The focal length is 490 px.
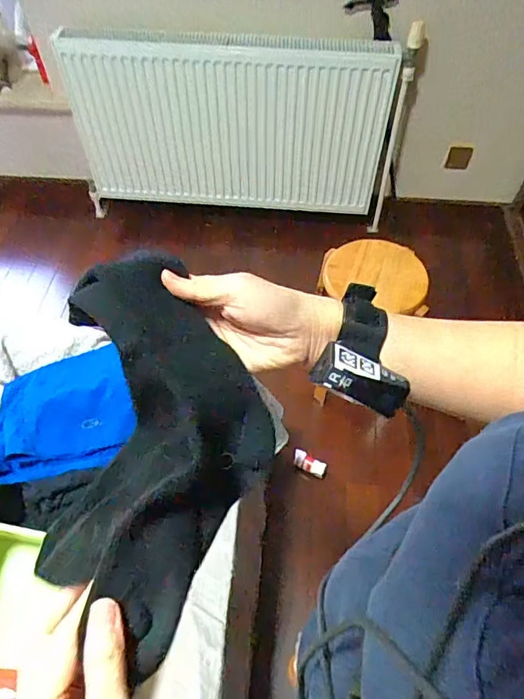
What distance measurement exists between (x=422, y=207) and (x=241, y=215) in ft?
2.287

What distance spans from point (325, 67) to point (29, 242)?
139.9 cm

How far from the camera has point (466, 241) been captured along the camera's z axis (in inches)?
74.80

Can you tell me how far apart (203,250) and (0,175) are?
77.0 cm

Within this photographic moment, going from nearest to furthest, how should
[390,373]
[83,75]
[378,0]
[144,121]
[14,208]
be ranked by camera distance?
[390,373]
[378,0]
[83,75]
[144,121]
[14,208]

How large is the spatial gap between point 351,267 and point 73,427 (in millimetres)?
815

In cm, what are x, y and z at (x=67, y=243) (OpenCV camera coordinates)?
(-82.0, -44.6, 207.5)

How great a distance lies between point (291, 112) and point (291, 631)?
145.0 cm

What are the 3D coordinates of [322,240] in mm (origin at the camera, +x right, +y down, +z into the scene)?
(243, -434, 1973)

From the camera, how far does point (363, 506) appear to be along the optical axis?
1399 millimetres

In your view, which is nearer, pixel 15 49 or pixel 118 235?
pixel 15 49

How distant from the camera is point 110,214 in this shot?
191.1cm

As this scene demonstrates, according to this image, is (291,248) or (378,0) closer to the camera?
(378,0)

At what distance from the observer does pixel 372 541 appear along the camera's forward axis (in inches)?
14.11

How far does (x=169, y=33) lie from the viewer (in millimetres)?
1240

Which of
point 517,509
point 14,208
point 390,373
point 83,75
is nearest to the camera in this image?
point 517,509

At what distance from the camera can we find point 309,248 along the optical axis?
6.573 feet

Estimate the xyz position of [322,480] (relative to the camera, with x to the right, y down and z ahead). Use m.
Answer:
(0.171, 0.372, 1.404)

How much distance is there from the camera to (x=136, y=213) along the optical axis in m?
1.878

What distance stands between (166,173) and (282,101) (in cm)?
47.8

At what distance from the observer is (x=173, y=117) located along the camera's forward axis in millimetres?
1535

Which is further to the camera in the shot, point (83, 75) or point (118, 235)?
point (118, 235)

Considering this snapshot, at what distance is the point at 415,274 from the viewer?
4.247ft
